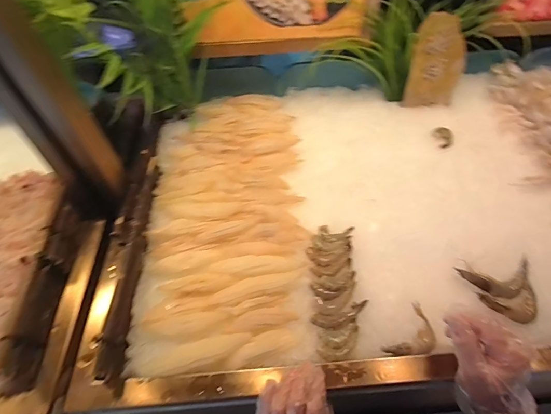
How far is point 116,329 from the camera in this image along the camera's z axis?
42.8 centimetres

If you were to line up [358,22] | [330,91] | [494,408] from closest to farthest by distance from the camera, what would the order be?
1. [494,408]
2. [358,22]
3. [330,91]

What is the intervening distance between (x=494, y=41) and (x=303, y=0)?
365 mm

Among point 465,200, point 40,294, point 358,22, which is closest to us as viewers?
point 40,294

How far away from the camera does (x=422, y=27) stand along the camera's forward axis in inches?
22.10

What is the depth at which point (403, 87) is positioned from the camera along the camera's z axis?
2.053 feet

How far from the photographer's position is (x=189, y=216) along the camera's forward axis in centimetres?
52.2

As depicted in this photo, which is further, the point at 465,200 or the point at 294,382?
the point at 465,200

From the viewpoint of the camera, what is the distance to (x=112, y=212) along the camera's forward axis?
52.2 centimetres

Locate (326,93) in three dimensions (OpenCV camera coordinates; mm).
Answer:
(107, -235, 680)

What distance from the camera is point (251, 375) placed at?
399mm

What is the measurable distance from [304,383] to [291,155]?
1.195ft

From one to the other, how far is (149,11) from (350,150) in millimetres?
390

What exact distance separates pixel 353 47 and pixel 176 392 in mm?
601

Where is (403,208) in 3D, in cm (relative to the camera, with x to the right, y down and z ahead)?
(20.8, 0.3, 51.4)

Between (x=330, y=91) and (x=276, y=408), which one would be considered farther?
(x=330, y=91)

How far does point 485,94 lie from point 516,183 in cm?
21.7

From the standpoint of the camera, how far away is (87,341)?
0.436 metres

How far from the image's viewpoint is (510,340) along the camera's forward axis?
323mm

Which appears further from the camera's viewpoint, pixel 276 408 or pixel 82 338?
pixel 82 338

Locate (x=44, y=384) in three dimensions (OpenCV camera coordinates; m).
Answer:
(-0.286, 0.221, 0.422)

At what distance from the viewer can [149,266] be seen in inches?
19.54

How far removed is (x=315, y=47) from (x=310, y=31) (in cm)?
2.9
